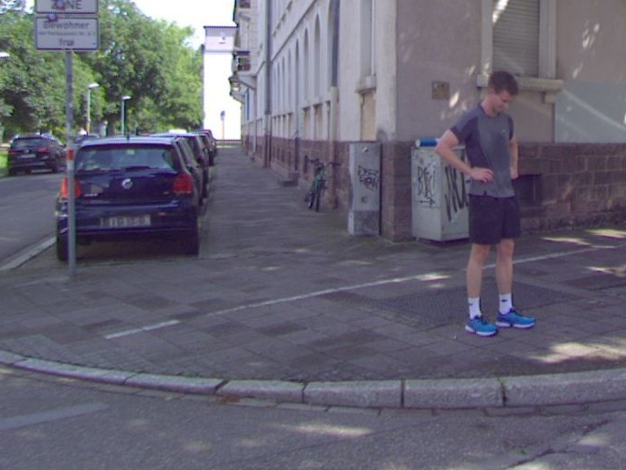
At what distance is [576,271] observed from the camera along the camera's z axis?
8.73m

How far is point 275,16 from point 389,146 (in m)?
23.0

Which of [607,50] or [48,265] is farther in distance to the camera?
[607,50]

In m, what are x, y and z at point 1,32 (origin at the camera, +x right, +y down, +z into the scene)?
(-15.58, -9.93, 47.48)

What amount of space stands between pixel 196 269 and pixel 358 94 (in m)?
4.69

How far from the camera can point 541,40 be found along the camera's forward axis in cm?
1162

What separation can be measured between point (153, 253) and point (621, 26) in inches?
280

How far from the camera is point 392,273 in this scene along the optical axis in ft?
28.6

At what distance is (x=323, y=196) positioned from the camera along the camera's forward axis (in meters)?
15.0

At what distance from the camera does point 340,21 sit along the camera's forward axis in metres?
15.1

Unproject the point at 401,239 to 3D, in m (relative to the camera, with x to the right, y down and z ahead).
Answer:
(1.03, 0.05, 10.40)

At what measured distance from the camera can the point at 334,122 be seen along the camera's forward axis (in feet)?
50.1

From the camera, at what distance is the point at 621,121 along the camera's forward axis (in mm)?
12540

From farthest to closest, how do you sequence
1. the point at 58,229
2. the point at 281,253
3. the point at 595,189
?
the point at 595,189
the point at 58,229
the point at 281,253

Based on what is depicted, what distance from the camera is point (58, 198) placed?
36.4ft

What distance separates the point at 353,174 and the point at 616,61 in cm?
433

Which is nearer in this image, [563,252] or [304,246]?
[563,252]

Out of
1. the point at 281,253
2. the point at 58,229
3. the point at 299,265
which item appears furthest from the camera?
the point at 58,229

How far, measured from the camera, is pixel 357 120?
13315mm

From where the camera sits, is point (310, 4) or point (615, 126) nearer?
point (615, 126)

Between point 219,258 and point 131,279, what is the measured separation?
1.29 m

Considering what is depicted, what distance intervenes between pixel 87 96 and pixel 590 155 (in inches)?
2353

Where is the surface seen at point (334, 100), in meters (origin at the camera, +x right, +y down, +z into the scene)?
(0.37, -2.18, 15.23)
